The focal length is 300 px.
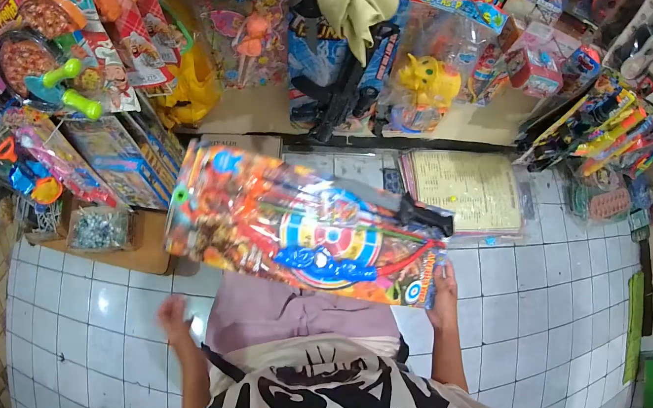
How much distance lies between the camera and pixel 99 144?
1.647 feet

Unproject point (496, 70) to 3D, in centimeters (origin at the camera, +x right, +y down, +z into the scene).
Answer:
(49.0, -37.1, 70.0)

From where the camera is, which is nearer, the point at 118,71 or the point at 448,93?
the point at 118,71

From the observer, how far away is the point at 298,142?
1171mm

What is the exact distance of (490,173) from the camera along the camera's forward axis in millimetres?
1194

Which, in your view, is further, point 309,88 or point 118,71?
point 309,88

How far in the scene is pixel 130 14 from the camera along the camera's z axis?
251mm

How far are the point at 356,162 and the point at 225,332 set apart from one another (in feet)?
2.956

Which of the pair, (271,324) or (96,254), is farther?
(96,254)

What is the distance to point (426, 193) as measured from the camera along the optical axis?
1.134 m

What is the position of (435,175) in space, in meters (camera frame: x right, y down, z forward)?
(0.440, -0.111, 1.162)

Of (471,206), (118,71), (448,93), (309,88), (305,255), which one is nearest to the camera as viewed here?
(118,71)

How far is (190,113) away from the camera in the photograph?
83.0cm

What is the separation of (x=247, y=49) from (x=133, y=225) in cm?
69.0

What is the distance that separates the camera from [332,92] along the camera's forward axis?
740 mm

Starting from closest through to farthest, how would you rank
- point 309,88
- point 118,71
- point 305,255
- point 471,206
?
1. point 118,71
2. point 305,255
3. point 309,88
4. point 471,206

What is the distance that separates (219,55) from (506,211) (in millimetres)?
1208

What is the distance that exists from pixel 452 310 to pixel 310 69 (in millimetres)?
617

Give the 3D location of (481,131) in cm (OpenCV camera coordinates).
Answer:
(60.5, -27.4, 104.2)

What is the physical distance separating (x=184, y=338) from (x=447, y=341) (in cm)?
42.1

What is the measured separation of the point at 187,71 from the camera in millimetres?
692

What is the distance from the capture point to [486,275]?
3.562 ft

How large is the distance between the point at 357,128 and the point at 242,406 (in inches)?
34.56
